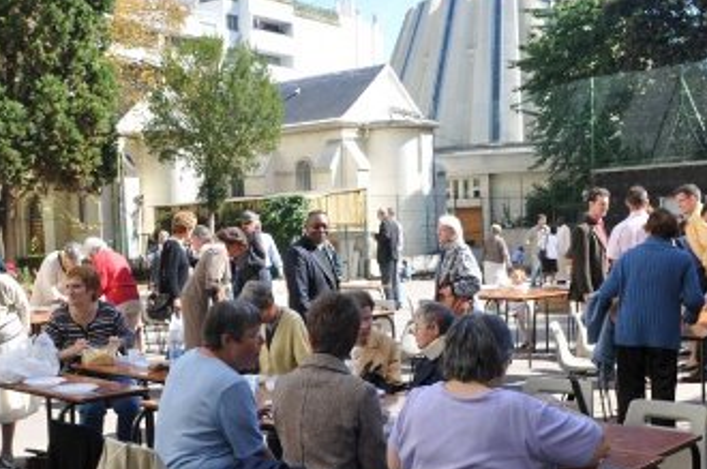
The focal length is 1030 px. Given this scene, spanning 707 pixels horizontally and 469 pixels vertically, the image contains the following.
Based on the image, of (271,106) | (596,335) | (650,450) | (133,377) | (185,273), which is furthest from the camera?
(271,106)

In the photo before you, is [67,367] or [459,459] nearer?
[459,459]

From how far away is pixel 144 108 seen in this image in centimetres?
3869

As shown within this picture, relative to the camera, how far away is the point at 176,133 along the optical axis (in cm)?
3630

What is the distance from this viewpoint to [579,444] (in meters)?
3.31

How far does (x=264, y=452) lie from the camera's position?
4087 millimetres

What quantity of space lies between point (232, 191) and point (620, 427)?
3873 cm

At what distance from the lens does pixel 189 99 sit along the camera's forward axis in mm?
35953

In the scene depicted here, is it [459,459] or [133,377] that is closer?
[459,459]

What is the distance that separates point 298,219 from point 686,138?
15.3m

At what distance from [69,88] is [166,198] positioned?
13.4 m

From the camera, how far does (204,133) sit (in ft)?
118

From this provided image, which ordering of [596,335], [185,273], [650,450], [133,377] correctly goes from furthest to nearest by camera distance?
1. [185,273]
2. [596,335]
3. [133,377]
4. [650,450]

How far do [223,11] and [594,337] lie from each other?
205 feet

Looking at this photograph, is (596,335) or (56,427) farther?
(596,335)

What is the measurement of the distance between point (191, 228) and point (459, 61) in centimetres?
6086

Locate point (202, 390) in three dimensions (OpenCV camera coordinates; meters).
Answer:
(-0.61, 0.63, 4.13)

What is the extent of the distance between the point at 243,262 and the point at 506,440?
324 inches

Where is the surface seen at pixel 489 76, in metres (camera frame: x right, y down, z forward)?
(8.73, -10.14, 67.52)

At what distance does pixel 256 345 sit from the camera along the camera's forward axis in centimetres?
434

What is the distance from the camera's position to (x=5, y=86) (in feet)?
94.7

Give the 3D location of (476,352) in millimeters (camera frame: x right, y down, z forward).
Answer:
(406, 389, 3397)

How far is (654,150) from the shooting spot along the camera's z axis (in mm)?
22861
